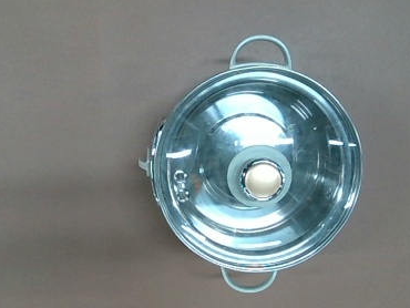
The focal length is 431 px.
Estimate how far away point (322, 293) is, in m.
0.65
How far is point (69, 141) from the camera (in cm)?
63.2
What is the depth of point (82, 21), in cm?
60.6
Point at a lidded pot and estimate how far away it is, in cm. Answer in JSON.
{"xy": [256, 181], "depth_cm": 44.4}
